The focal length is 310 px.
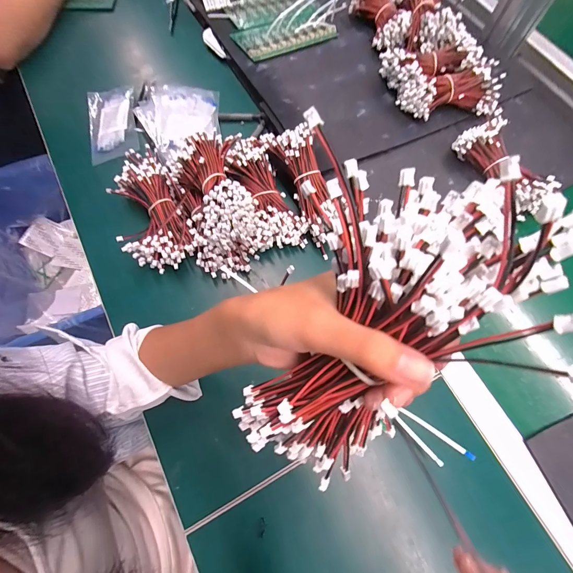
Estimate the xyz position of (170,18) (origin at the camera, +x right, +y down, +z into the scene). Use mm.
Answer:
(-212, -491, 561)

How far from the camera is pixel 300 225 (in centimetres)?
43.2

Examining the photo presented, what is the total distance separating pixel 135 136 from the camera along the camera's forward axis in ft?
1.611

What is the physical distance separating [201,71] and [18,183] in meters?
0.455

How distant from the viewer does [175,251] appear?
1.300 feet

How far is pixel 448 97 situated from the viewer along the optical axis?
523mm

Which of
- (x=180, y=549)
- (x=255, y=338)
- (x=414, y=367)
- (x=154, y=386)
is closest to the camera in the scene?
(x=414, y=367)

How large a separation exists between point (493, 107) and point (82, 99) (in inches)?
27.79

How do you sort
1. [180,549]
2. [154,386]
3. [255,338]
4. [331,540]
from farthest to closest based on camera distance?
1. [180,549]
2. [331,540]
3. [154,386]
4. [255,338]

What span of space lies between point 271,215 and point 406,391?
1.068 feet

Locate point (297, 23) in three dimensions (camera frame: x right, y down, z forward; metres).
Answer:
(0.020, -0.485, 0.566)

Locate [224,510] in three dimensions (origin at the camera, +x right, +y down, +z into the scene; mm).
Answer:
(-68, 246, 336)

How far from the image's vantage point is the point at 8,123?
63.5 centimetres

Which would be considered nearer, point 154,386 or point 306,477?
point 154,386

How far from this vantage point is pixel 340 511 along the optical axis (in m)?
0.336

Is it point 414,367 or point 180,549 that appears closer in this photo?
point 414,367

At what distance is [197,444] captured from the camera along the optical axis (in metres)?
0.355

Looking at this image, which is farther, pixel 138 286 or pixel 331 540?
pixel 138 286

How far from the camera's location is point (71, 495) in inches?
9.52

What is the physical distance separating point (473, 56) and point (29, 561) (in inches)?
31.56

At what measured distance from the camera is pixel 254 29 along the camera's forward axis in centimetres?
56.0

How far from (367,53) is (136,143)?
464mm

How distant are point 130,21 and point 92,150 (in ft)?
0.979
